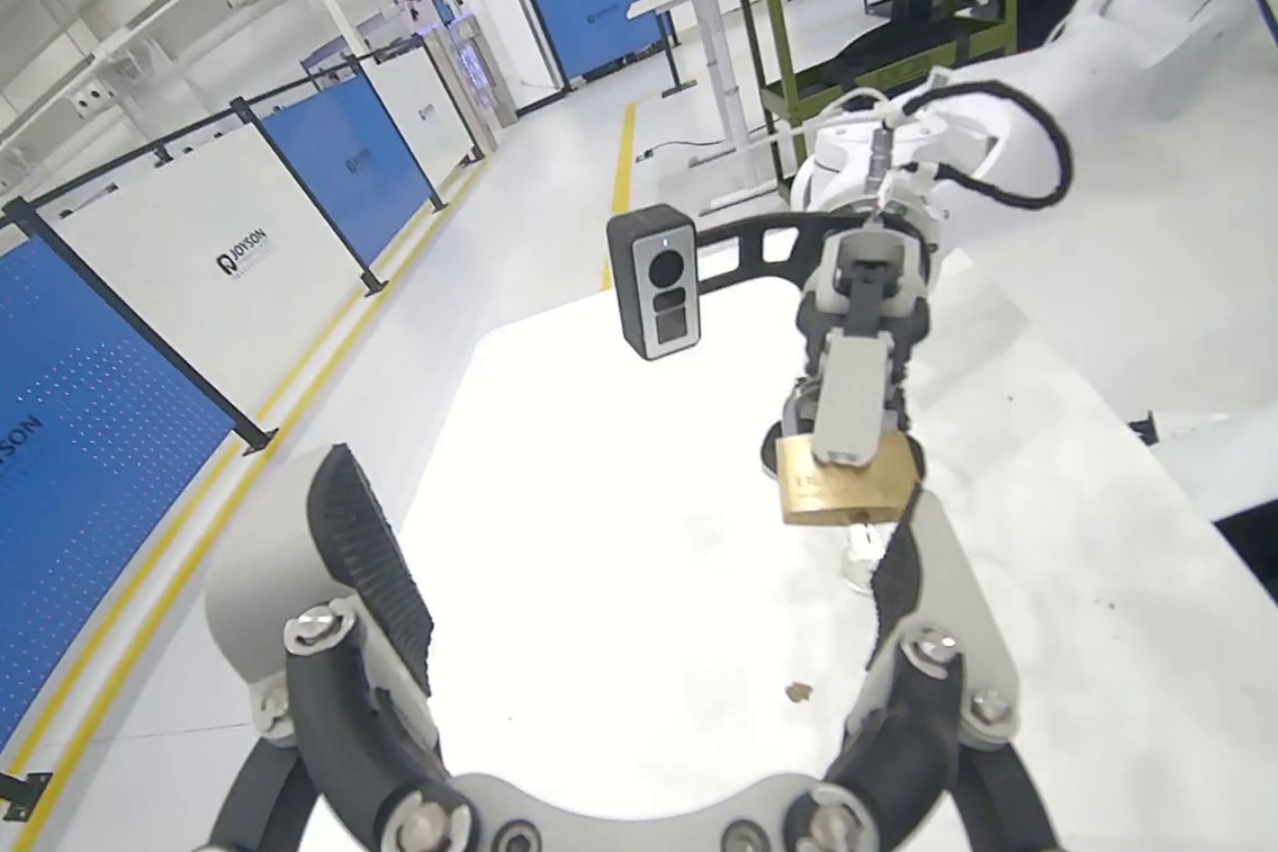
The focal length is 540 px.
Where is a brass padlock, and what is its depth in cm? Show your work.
Location: (820, 494)
Endpoints: (780, 482), (917, 475)
Size in the image = √((917 - 780)² + (482 - 475)²) = 137 px
Physical size ≈ 4.5 cm
Distance = focal length · physical size / size in the image = 540 · 4.5 / 137 = 17.7 cm
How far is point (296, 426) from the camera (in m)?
2.379
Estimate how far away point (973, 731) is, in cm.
7.4
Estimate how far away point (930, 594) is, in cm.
9.6
